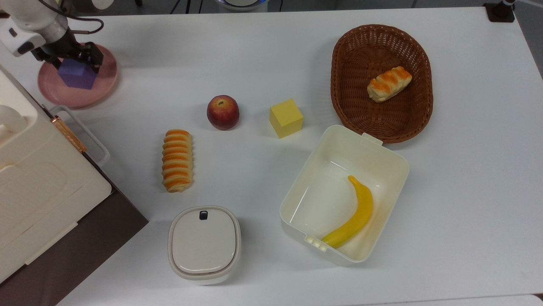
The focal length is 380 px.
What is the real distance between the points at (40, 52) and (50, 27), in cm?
18.6
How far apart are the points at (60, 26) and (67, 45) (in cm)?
6.2
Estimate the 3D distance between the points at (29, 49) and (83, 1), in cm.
17.5
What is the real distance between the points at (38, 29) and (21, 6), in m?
0.067
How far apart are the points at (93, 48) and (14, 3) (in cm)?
21.2
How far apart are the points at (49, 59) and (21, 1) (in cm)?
25.1
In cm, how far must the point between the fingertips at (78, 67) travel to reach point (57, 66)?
4.7
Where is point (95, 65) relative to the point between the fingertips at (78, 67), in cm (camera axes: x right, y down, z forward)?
5.2, 0.1, -2.4
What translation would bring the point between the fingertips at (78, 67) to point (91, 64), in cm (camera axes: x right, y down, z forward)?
5.2, 0.3, -4.0
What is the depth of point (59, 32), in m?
0.765
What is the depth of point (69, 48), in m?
0.825
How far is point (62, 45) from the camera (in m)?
0.804
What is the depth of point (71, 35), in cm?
82.1
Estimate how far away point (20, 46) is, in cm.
73.7
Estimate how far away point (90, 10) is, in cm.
70.8
